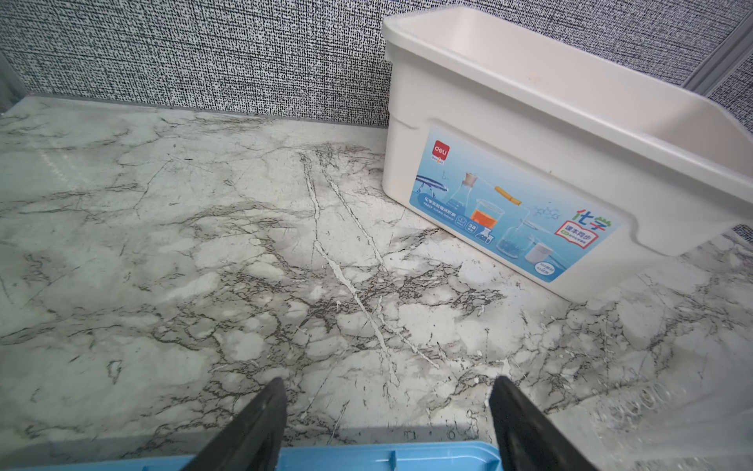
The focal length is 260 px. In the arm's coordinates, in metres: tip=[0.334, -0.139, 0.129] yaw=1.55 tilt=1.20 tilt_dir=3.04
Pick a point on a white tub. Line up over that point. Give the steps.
White tub: at (568, 134)
Spot straight below the gripper: (350, 443)
Offset right in the image ~ 0.133 m
Offset up in the image ~ 0.160 m
Image right, in the arm's axes = (cos(yaw), sin(yaw)) = (cos(1.55), sin(1.55)) = (0.021, 1.000)
Image up, in the arm's axes = (-sin(yaw), cos(yaw)) = (-1.000, 0.021)
Move = offset right * image right + offset up * image up = 0.133 * (0.021, 1.000) + 0.160 * (-1.000, 0.021) = (-0.157, 0.136) m
New position = tip + move = (0.334, -0.139) + (-0.157, 0.136) = (0.177, -0.003) m
Distance to move = sqrt((-0.157)**2 + 0.136**2) = 0.208 m
Already lined up (within 0.02 m)? 0.208 >= 0.02, so no
